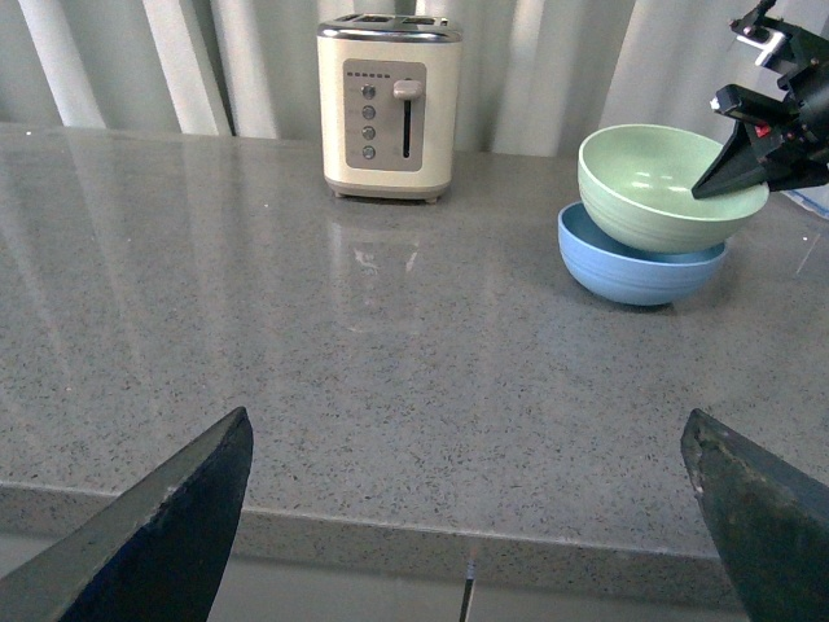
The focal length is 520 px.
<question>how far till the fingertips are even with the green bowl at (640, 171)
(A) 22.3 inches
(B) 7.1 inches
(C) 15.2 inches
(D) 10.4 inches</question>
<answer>(C) 15.2 inches</answer>
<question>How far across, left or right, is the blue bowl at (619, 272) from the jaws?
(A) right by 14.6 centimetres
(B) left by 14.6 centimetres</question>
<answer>(A) right by 14.6 centimetres</answer>
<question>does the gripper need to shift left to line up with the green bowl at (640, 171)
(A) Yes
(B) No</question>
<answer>(B) No</answer>
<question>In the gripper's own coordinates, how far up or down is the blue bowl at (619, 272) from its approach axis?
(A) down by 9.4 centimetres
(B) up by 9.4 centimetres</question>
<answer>(A) down by 9.4 centimetres</answer>
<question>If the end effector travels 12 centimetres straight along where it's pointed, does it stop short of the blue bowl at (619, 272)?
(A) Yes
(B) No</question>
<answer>(A) Yes</answer>
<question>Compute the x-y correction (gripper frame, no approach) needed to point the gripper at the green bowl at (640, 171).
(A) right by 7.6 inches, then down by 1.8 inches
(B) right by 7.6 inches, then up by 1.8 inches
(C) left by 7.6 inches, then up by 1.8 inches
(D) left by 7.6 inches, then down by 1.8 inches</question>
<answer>(A) right by 7.6 inches, then down by 1.8 inches</answer>
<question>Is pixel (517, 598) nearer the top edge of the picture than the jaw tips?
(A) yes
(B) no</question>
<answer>(B) no</answer>
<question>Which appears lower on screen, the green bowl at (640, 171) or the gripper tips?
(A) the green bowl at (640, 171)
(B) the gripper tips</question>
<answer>(B) the gripper tips</answer>
